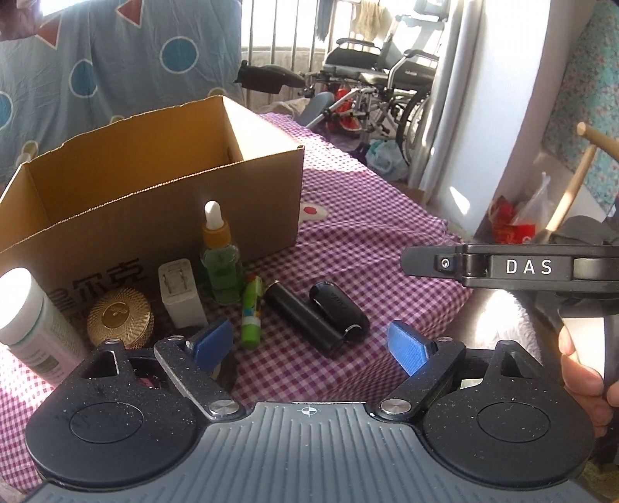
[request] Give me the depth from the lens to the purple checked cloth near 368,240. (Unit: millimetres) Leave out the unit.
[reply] 313
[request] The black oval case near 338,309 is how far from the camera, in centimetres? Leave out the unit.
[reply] 23.0
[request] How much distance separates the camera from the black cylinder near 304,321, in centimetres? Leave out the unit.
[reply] 21.6
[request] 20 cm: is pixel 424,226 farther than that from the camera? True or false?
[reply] true
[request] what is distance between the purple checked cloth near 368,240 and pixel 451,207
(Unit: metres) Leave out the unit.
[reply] 1.012
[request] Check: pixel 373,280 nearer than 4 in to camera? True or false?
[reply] false
